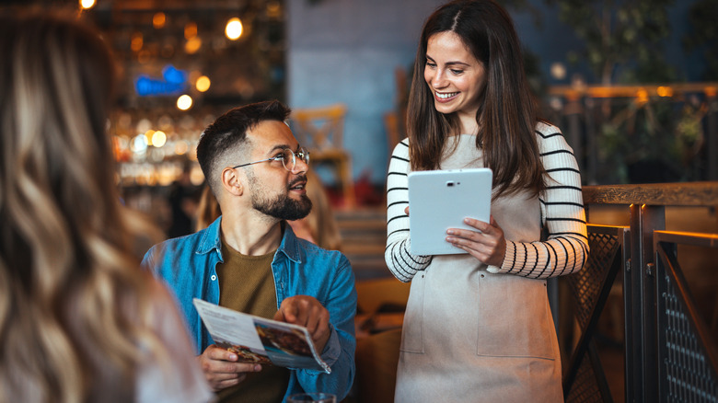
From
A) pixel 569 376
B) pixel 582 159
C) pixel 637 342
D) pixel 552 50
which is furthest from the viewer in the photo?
pixel 552 50

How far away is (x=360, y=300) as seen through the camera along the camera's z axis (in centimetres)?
376

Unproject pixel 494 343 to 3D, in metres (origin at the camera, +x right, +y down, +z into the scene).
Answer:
(0.37, 0.39, 1.77)

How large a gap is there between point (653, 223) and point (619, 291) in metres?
3.93

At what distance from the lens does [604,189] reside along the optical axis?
190 cm

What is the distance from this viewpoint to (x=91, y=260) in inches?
39.8

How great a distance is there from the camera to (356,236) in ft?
23.8

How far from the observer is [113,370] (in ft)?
3.30

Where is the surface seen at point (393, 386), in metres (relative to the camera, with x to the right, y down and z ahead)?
(0.13, 0.71, 2.46)

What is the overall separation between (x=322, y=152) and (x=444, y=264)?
21.2 ft

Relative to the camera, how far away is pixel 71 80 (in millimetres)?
991

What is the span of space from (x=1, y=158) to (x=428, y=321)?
3.94 ft

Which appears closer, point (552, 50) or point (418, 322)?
point (418, 322)

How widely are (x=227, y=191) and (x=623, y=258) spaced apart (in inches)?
50.3

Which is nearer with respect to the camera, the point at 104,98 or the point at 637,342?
the point at 104,98

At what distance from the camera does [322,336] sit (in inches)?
63.4

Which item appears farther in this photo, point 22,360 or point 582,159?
point 582,159

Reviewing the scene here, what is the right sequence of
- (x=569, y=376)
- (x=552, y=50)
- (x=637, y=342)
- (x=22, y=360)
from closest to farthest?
(x=22, y=360) < (x=637, y=342) < (x=569, y=376) < (x=552, y=50)

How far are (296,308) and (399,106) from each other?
6588 millimetres

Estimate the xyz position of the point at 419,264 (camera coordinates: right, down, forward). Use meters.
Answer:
(0.17, 0.18, 1.86)

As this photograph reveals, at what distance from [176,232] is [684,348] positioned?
230 inches

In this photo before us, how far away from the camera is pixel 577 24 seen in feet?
25.9

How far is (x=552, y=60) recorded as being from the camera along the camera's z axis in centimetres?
899
